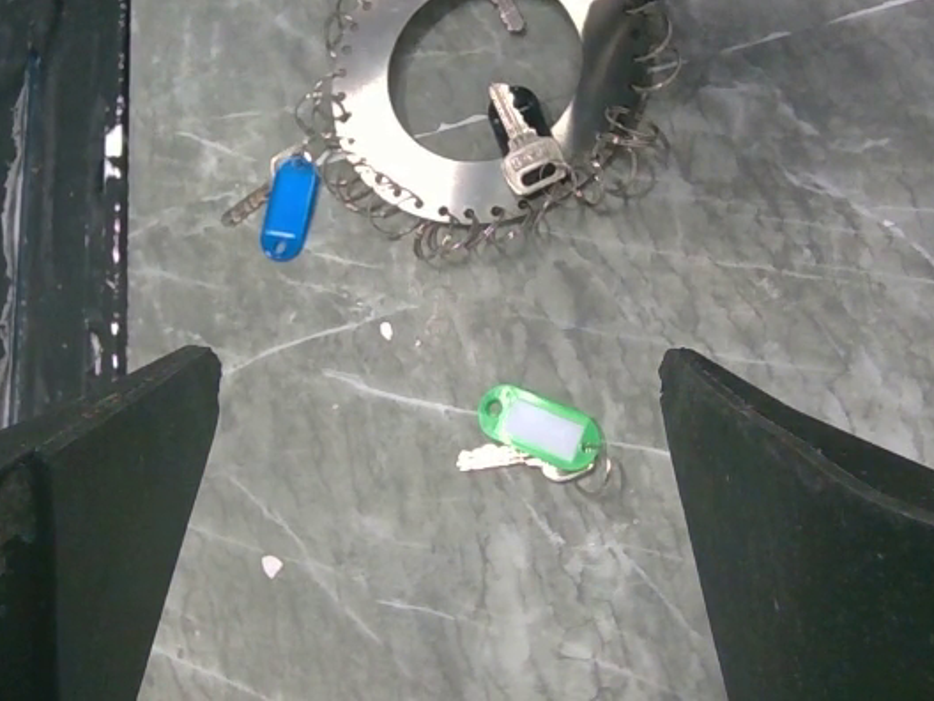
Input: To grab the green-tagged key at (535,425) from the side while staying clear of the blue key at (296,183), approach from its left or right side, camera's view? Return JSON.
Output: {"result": "right"}
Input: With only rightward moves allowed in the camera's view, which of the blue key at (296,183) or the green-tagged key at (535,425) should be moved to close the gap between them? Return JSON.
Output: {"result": "the blue key"}
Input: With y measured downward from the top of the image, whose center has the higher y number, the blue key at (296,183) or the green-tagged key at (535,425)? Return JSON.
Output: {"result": "the green-tagged key"}
